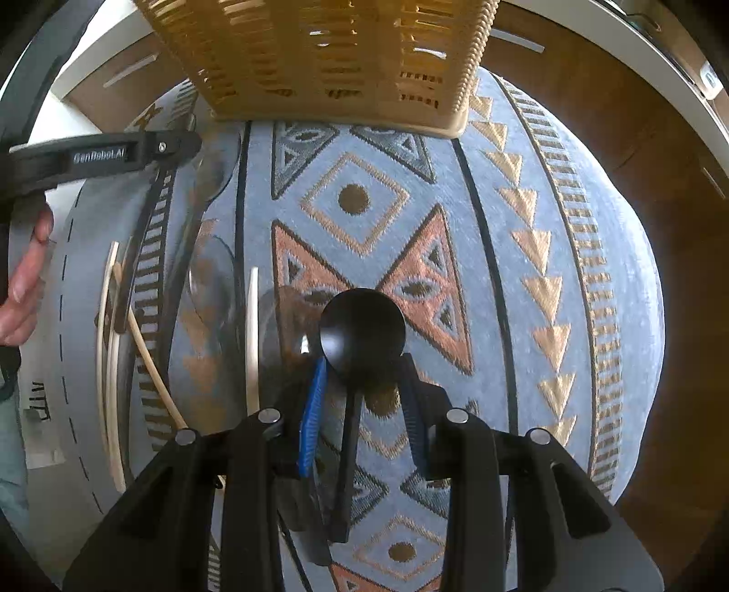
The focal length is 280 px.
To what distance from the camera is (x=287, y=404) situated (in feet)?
0.269

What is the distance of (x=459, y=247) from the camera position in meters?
0.135

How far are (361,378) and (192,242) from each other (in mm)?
126

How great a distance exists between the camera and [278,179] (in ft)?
0.482

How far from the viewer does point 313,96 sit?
13.3cm

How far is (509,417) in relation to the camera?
4.73 inches

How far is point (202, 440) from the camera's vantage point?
62 mm

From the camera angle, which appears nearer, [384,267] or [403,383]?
[403,383]

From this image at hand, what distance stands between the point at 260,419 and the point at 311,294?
73mm

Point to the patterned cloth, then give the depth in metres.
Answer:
(524, 273), 0.131 metres

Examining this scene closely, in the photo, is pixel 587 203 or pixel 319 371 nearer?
pixel 319 371

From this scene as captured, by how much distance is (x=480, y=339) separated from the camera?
12.7 centimetres

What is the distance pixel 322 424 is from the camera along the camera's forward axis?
125mm

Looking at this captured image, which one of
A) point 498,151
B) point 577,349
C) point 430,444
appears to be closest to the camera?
point 430,444

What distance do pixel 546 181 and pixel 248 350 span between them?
0.657 feet

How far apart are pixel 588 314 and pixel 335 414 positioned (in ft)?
0.499

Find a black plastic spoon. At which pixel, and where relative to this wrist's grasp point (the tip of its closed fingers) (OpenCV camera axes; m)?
(362, 328), offset (-0.002, -0.023, -0.012)

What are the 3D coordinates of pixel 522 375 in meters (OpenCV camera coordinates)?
(0.082, 0.040, 0.123)

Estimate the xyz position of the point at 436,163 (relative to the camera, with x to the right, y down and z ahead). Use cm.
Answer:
(4.1, -7.6, 14.3)
